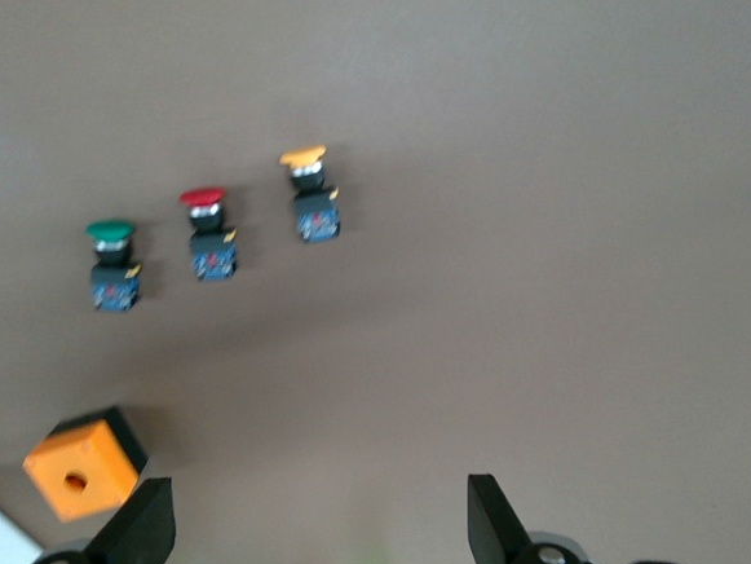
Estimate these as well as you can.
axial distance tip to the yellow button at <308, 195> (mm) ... 287
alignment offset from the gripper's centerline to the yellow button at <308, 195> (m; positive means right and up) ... (-0.025, 0.120)
